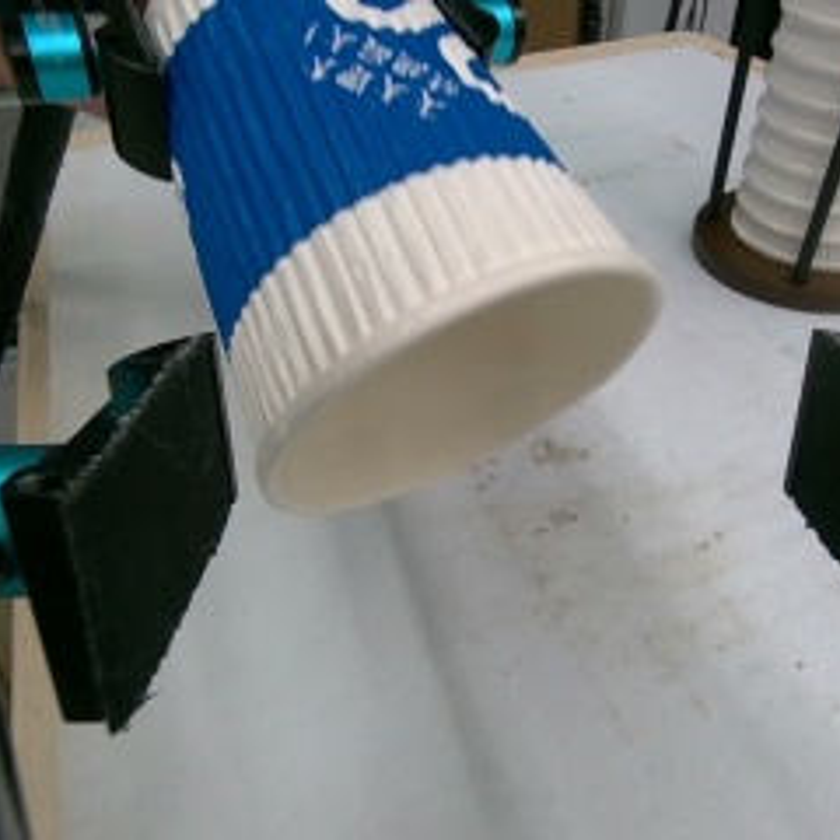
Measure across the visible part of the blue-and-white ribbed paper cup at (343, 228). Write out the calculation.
Real size ≈ 5.9 cm
Edges: (200, 269), (561, 168)
Size in the image = √((561 − 200)² + (269 − 168)²) = 375 px
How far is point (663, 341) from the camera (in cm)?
33.0
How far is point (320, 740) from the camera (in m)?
0.204
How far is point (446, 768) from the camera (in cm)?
19.8
